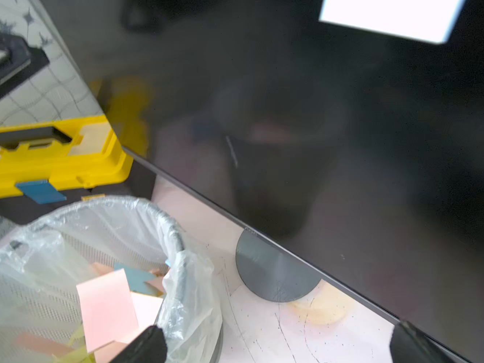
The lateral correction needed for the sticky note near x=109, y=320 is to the left.
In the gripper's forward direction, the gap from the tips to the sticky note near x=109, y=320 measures thirteen centimetres.
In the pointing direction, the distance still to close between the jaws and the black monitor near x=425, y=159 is eight centimetres.
